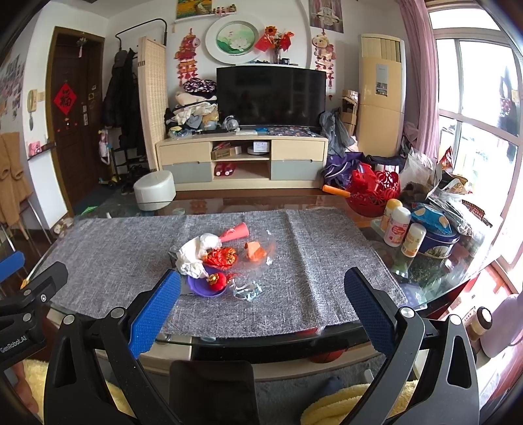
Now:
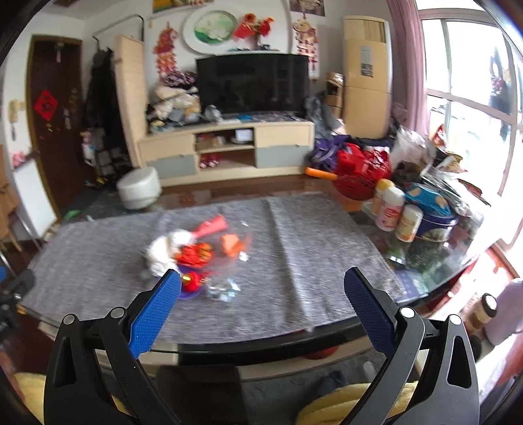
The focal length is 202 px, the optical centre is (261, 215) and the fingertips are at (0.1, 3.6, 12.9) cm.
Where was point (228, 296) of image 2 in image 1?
[250, 296]
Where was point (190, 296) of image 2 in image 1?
[216, 295]
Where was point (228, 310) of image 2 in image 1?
[251, 309]
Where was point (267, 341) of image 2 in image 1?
[283, 337]
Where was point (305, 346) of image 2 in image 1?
[313, 347]
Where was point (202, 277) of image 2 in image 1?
[227, 278]
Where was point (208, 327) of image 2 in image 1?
[232, 322]
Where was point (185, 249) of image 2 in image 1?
[213, 252]
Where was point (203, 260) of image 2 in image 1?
[229, 263]
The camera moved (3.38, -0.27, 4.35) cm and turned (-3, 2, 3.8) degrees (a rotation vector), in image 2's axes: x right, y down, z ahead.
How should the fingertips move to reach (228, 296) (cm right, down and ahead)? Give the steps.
Same point in image 1: (250, 296)
Lens distortion: too large to triangulate
Depth ≈ 32.0 cm
Right of the camera ≈ -5.6 cm
Down from the camera ≈ 13.8 cm
From the fingertips = (right, down, depth) − fingertips = (-5.6, 13.8, 32.0) − (0.1, 3.6, 12.9) = (-5.7, 10.2, 19.1) cm
If I closed now, would that point be between the fingertips? no
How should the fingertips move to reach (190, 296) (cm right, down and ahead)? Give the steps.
Same point in image 1: (216, 295)
Lens distortion: too large to triangulate
Depth ≈ 31.2 cm
Right of the camera ≈ -12.1 cm
Down from the camera ≈ 14.0 cm
From the fingertips = (right, down, depth) − fingertips = (-12.1, 14.0, 31.2) − (0.1, 3.6, 12.9) = (-12.2, 10.4, 18.3) cm
If I closed now, would that point be between the fingertips? no
